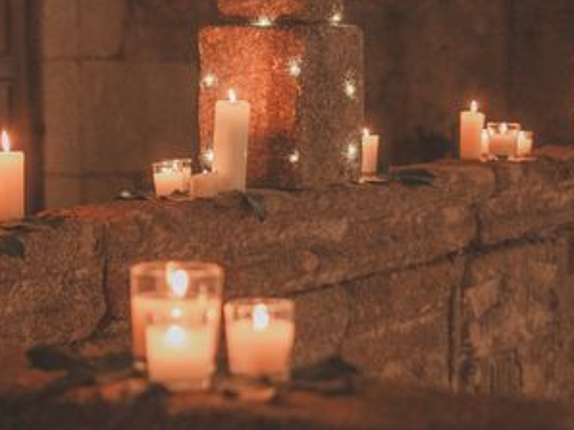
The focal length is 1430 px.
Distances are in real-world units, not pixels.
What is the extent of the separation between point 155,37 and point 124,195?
2.56 metres

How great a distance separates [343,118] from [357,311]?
0.55 meters

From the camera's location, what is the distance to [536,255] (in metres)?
4.77

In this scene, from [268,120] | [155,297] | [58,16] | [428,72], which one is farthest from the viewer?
[428,72]

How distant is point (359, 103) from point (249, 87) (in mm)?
346

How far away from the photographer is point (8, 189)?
10.8ft

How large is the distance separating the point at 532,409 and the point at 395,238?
2.43 m

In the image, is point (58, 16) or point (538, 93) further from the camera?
point (538, 93)

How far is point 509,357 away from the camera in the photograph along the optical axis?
184 inches

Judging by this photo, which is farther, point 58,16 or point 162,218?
point 58,16

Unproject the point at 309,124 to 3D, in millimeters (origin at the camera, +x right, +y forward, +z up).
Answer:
(61, 3972, 252)

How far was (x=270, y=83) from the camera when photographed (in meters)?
4.00

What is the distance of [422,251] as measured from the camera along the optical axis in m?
4.25

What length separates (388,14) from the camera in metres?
7.70

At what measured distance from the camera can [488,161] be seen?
4.70 metres

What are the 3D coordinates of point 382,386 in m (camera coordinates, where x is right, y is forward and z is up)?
(0.12, 1.83, -0.22)

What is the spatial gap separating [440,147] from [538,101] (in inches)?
39.1

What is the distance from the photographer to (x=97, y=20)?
5.93 metres

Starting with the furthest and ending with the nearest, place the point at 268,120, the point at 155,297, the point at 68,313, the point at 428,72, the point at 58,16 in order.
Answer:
the point at 428,72 → the point at 58,16 → the point at 268,120 → the point at 68,313 → the point at 155,297

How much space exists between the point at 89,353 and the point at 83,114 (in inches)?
111

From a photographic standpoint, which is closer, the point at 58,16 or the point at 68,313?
the point at 68,313

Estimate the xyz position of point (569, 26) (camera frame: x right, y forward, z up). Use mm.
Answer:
(1712, 8729, 1148)

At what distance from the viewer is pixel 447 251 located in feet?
14.3
